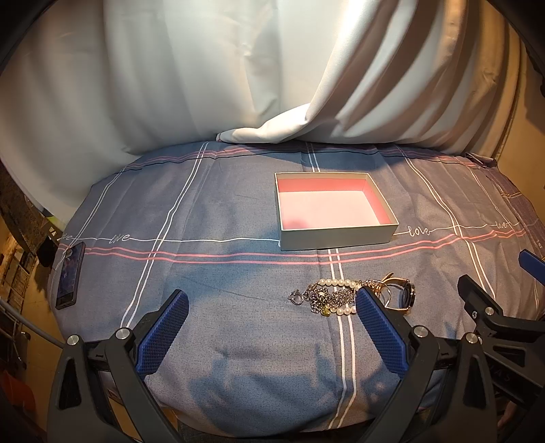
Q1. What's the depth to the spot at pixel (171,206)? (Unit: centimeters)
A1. About 41.5 cm.

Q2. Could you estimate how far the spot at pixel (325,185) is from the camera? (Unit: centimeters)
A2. About 41.7 cm.

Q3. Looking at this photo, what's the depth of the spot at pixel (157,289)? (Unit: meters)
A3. About 0.279 m.

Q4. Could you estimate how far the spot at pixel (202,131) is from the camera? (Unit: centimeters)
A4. About 54.9 cm.

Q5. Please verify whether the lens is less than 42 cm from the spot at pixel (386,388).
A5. Yes.

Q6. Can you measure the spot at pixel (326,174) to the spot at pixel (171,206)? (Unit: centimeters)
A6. About 33.0 cm.

